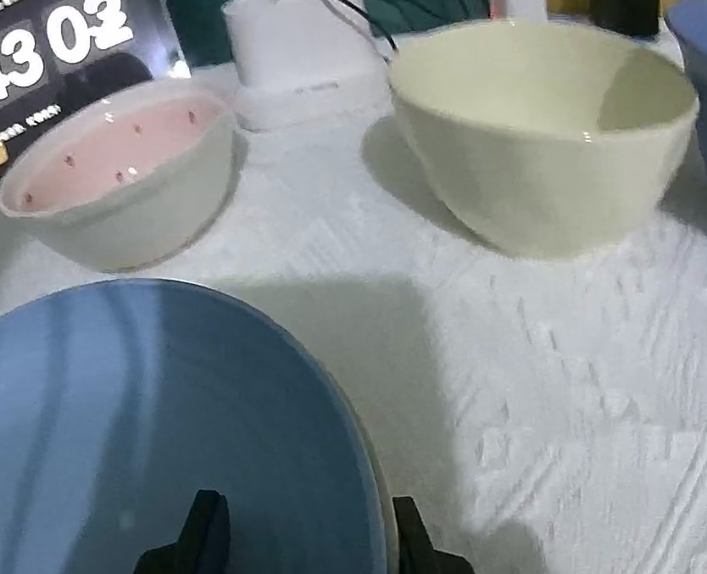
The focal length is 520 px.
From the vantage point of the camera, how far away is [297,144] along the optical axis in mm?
287

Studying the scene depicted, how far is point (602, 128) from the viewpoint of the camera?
0.711 ft

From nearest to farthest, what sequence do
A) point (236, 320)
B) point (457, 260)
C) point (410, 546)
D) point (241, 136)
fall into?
point (410, 546) < point (236, 320) < point (457, 260) < point (241, 136)

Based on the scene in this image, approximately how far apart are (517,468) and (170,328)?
0.11m

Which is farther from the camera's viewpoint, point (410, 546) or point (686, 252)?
point (686, 252)

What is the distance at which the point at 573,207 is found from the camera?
0.511 feet

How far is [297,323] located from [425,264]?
0.178 feet

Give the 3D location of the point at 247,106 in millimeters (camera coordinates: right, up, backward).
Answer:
(-66, 120, -322)

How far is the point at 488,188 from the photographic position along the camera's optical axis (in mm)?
164

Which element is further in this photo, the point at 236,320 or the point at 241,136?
the point at 241,136

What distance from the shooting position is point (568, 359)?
160mm

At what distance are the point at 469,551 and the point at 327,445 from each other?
4.9 centimetres

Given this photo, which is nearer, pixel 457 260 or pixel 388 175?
pixel 457 260

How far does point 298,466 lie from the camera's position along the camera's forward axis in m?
0.12

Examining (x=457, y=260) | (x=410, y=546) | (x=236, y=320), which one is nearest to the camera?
(x=410, y=546)

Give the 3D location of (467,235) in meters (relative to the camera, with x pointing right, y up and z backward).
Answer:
(0.047, 0.022, -0.210)

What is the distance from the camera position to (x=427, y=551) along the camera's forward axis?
9.1 cm

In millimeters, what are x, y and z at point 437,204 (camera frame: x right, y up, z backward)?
(37, 37, -227)

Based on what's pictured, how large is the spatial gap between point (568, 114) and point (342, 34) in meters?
0.16

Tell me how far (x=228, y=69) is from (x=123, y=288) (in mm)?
287

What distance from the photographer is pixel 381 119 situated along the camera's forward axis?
29.3cm

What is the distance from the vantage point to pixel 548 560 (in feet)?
0.38

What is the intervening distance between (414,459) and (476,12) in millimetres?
354
